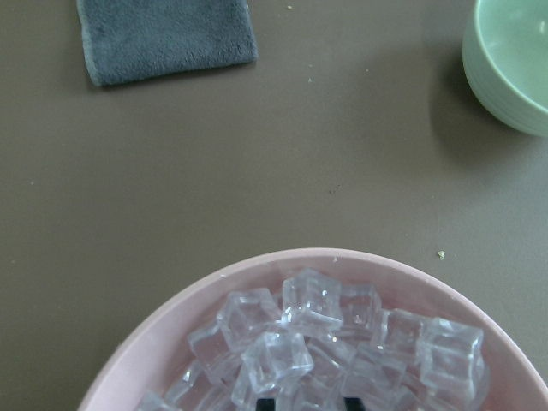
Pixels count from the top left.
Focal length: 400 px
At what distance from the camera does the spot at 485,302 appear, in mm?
265 millimetres.
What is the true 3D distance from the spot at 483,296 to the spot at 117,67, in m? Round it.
0.30 metres.
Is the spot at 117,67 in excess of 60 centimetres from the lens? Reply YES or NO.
NO.
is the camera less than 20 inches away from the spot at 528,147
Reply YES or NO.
YES.
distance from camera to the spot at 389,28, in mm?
322 millimetres.
